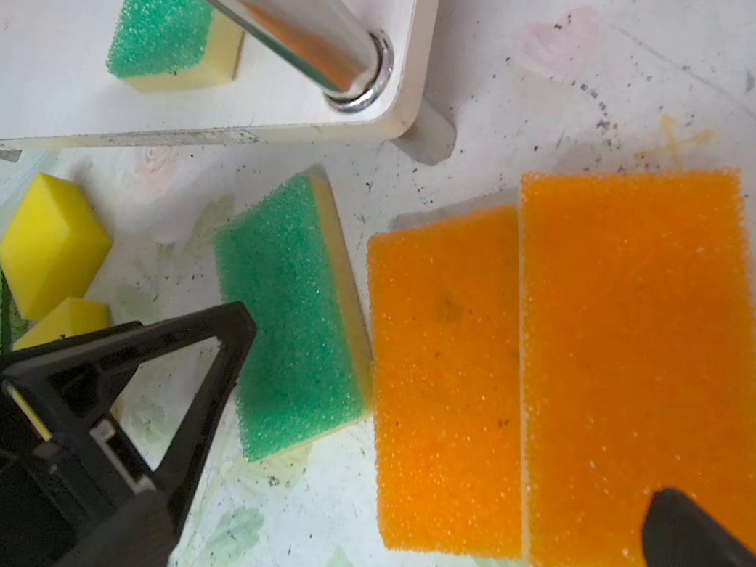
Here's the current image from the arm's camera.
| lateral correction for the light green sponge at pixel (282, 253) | left |
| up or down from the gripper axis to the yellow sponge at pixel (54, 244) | down |
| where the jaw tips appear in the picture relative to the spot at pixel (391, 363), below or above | below |
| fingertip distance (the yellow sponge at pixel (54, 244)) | 34.5 centimeters |
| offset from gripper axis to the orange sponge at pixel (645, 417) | right: 7.2 centimeters, down: 2.1 centimeters |
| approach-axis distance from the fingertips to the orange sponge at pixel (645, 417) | 4.4 centimeters |
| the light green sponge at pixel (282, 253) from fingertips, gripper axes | left: 5.9 centimeters, down: 2.8 centimeters, forward: 15.2 centimeters |
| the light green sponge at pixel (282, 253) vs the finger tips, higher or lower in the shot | higher |
